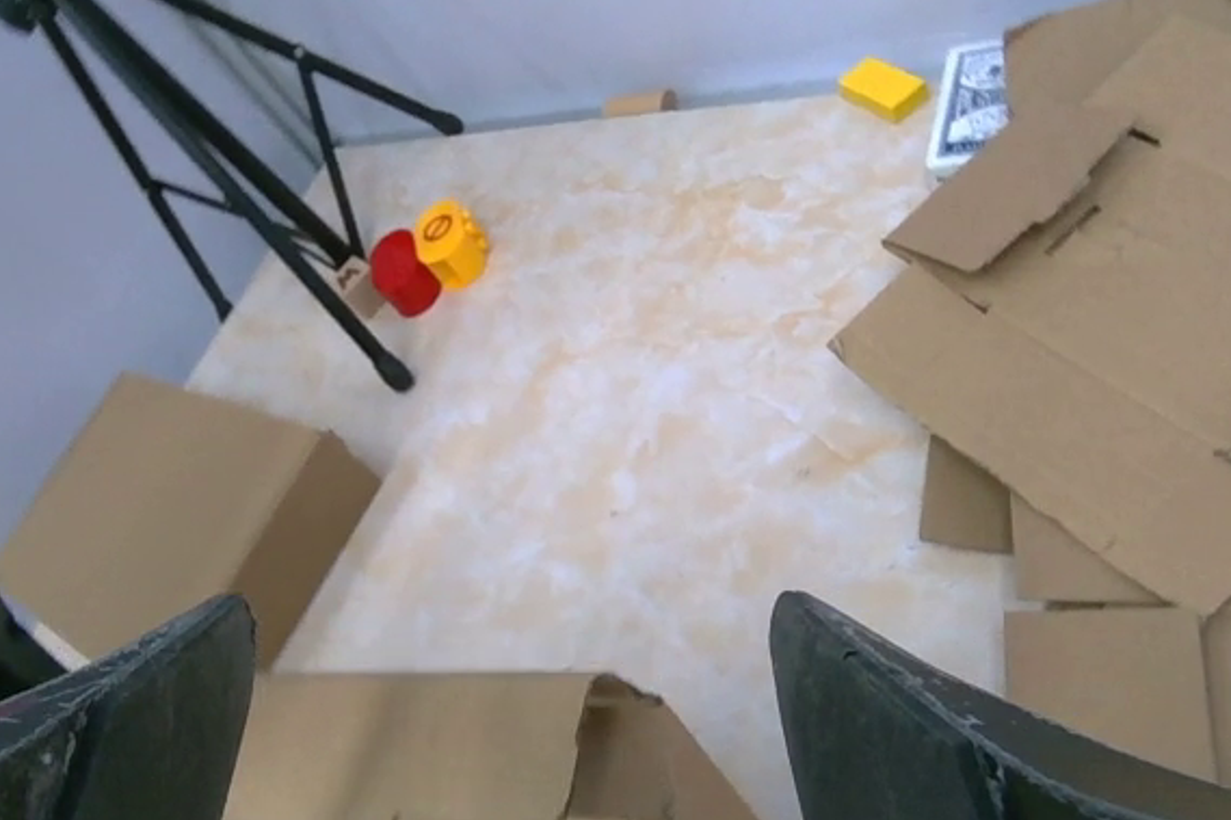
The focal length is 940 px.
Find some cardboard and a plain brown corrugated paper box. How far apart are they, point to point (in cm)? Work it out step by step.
Cardboard: at (965, 496), depth ≈ 39.3 cm
Plain brown corrugated paper box: at (202, 500), depth ≈ 58.0 cm
Gap across the image ≈ 38.9 cm
Depth gap = 58.0 - 39.3 = 18.7 cm
Straight-line distance = sqrt(gap across the image^2 + depth gap^2) = sqrt(38.9^2 + 18.7^2) = 43.2 cm
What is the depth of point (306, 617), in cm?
57.4
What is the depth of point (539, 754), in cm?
19.0
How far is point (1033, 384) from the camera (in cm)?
37.9
